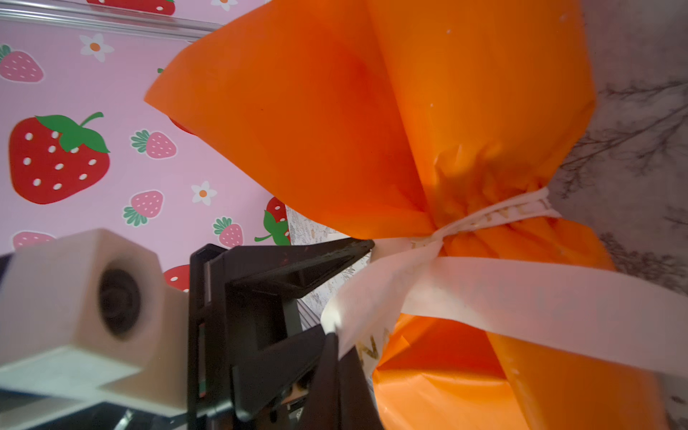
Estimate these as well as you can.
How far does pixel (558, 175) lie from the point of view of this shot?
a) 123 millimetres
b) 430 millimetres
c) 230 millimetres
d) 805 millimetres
a
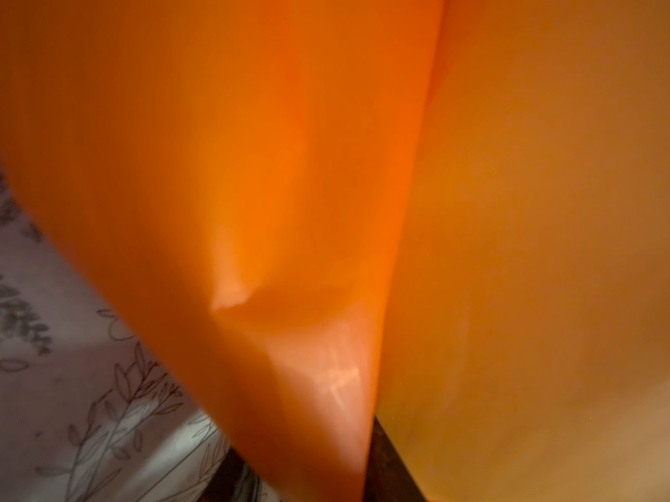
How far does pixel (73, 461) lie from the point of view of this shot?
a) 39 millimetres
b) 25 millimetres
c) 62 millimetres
c
